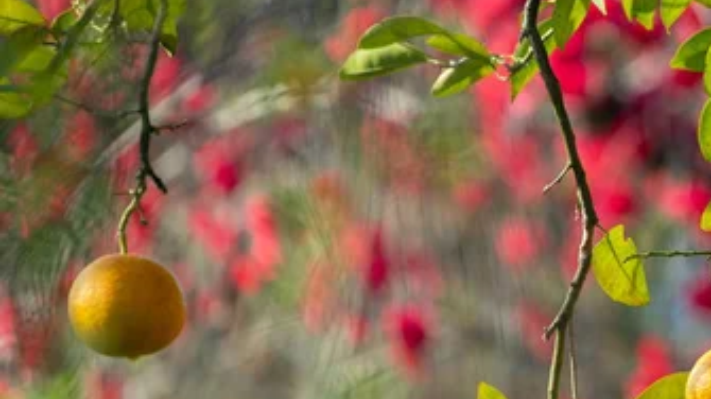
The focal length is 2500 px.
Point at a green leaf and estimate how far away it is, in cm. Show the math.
Pixel: (425, 32)
Edge pixels: (368, 28), (484, 47)
Apparent span = sqrt((484 - 368)**2 + (47 - 28)**2) = 118 px
Physical span ~ 6.7 cm
Distance from the camera = focal length * physical span / apparent span = 2500 * 6.7 / 118 = 141.9 cm
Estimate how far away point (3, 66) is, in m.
1.369
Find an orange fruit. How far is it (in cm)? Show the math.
Pixel: (126, 306)
Edge pixels: (68, 300), (183, 315)
Apparent span = sqrt((183 - 68)**2 + (315 - 300)**2) = 116 px
Physical span ~ 6.7 cm
Distance from the camera = focal length * physical span / apparent span = 2500 * 6.7 / 116 = 144.4 cm
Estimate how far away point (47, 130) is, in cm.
164.6
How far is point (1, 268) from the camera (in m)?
1.619
